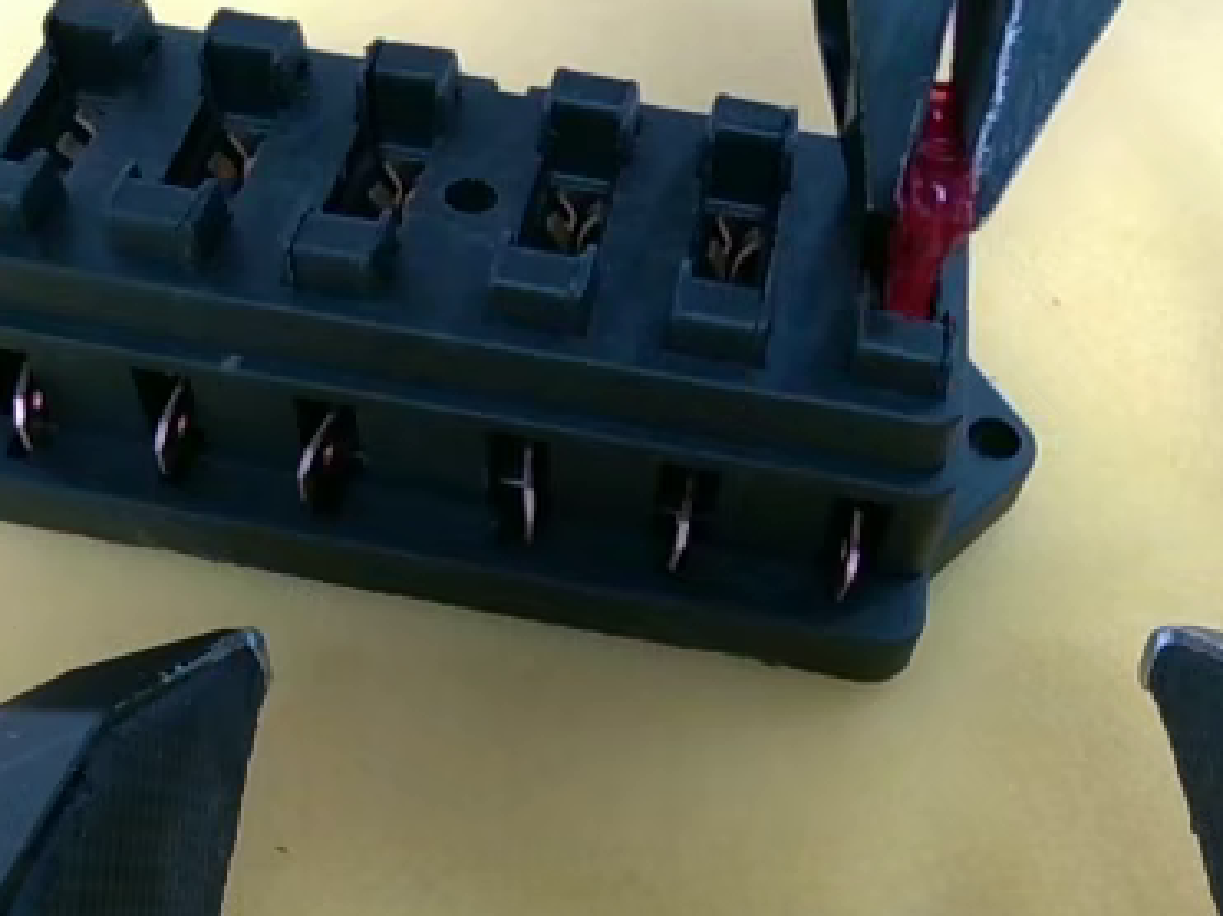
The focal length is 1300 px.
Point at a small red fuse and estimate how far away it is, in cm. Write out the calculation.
Location: (931, 222)
Edges: (913, 318), (957, 99)
Apparent size = sqrt((957 - 913)^2 + (318 - 99)^2) = 223 px
True size ≈ 1.8 cm
Depth = focal length * true size / apparent size = 1300 * 1.8 / 223 = 10.5 cm
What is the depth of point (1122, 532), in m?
0.138
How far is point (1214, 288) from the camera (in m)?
0.159
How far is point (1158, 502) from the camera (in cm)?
14.0
